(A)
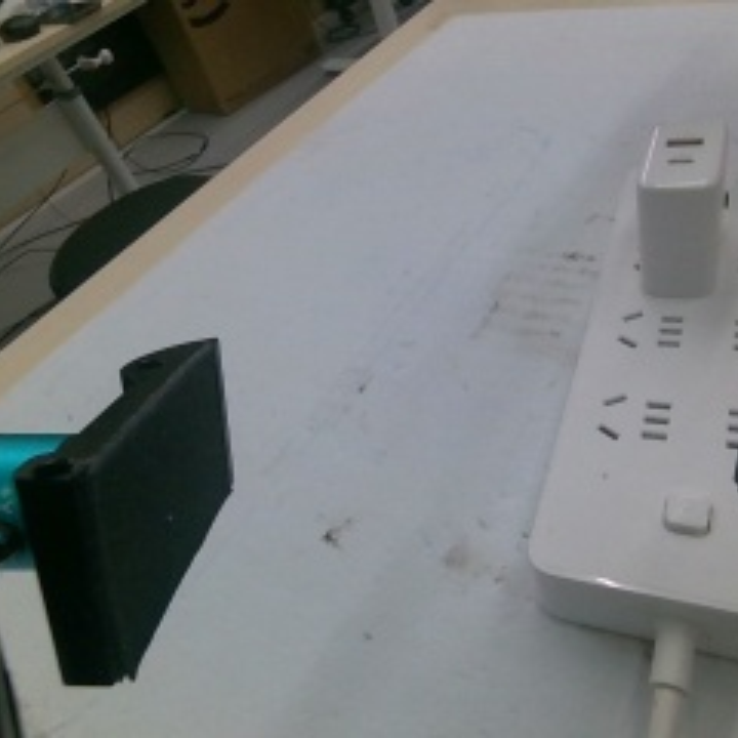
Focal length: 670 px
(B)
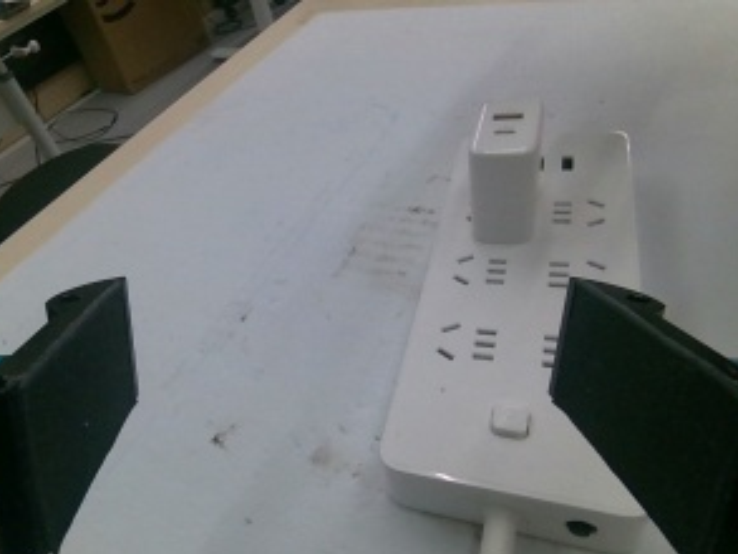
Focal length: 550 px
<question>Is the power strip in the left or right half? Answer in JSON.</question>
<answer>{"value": "right"}</answer>
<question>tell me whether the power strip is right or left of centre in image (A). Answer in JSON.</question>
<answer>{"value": "right"}</answer>
